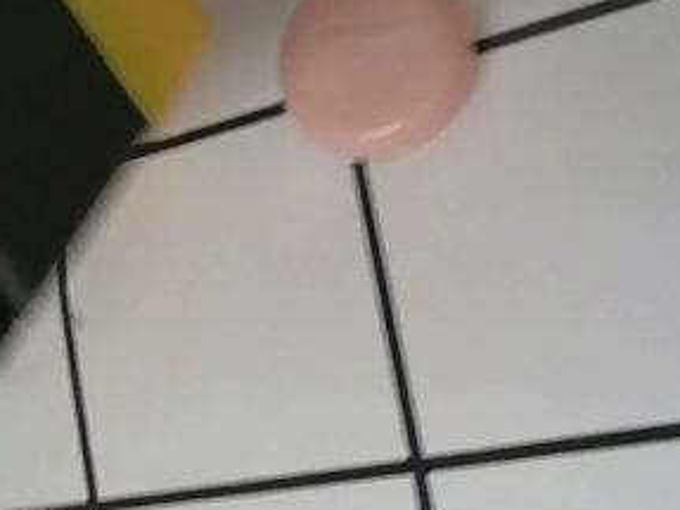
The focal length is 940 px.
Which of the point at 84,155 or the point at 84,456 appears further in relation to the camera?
the point at 84,456

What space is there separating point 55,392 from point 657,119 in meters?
0.18

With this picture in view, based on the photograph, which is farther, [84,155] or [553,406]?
[553,406]

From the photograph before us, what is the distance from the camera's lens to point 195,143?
0.877 feet

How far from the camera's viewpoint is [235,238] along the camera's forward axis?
261 mm

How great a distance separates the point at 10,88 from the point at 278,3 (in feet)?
0.44

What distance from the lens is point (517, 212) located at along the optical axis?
235 millimetres

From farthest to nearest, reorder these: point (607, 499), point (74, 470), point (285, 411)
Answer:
point (74, 470) → point (285, 411) → point (607, 499)

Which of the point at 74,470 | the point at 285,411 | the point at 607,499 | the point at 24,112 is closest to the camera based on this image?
the point at 24,112

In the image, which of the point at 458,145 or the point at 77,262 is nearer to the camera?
the point at 458,145

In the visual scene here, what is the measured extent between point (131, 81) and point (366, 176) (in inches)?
4.20

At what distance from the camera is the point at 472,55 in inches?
9.16

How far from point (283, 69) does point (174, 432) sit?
0.348 ft

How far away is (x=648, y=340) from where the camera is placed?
0.22m

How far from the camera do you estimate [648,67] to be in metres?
0.23

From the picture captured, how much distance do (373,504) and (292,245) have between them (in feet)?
0.23

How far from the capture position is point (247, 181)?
26.1 centimetres

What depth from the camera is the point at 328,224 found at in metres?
0.25

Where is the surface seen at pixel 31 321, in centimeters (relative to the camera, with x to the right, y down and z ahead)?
(-9.6, 2.1, 28.3)

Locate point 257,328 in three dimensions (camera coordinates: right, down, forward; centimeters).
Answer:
(-2.3, 2.0, 25.7)

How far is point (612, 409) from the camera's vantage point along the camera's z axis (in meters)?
0.23

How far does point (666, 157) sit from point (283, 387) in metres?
0.11

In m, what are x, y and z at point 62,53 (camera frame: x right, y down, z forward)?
(-0.044, -0.032, 0.145)
